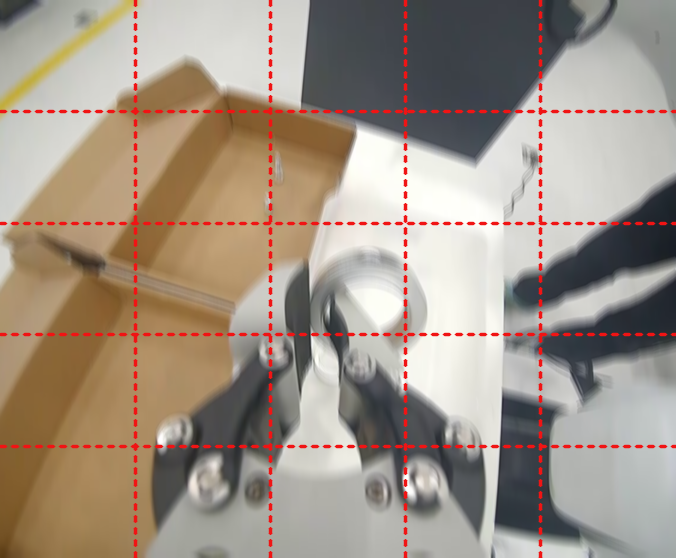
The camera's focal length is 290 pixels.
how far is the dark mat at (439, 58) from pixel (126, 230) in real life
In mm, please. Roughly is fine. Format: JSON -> {"estimate_mm": 1019}
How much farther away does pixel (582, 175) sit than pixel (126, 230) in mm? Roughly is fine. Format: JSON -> {"estimate_mm": 1530}
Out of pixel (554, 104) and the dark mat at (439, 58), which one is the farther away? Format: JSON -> {"estimate": "pixel (554, 104)"}
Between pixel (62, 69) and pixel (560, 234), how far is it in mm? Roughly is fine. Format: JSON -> {"estimate_mm": 2884}
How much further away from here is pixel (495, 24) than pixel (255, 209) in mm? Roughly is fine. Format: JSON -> {"estimate_mm": 358}
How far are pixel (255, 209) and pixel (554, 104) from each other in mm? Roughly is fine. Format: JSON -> {"estimate_mm": 2710}
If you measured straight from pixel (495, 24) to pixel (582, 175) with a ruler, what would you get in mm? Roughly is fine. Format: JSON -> {"estimate_mm": 1546}
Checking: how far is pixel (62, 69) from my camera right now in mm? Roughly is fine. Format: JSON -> {"estimate_mm": 1380}
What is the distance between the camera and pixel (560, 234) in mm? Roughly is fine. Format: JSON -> {"estimate_mm": 1563}
